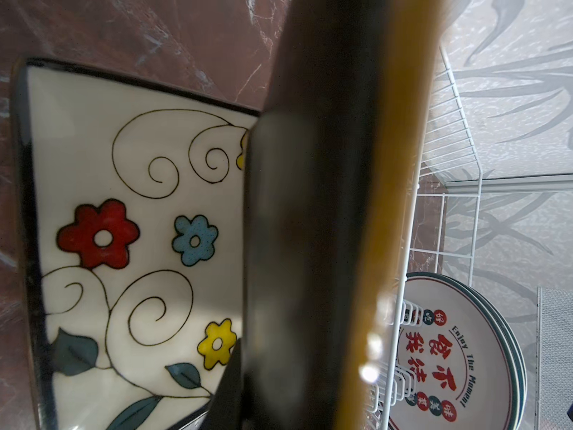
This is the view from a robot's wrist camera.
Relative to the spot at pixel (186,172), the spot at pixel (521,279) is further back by 55.8 centimeters.
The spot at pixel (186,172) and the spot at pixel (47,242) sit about 8.4 centimeters from each other.
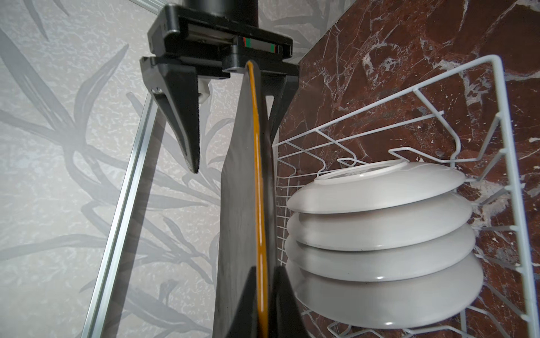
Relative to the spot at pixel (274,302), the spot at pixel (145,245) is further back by 37.9 centimeters.
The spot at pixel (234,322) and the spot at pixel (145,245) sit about 49.5 centimeters from each other.
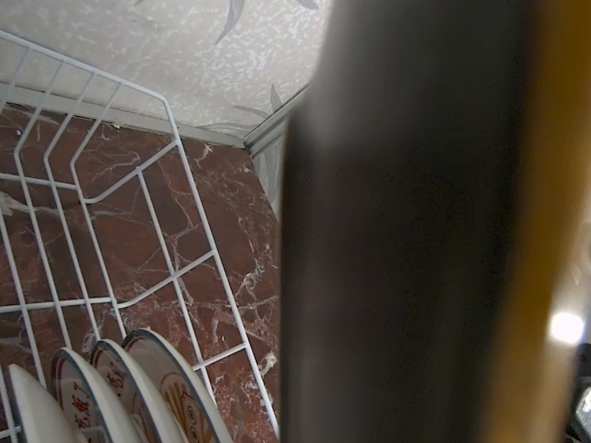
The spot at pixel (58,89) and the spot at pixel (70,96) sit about 1.6 centimeters from each other.
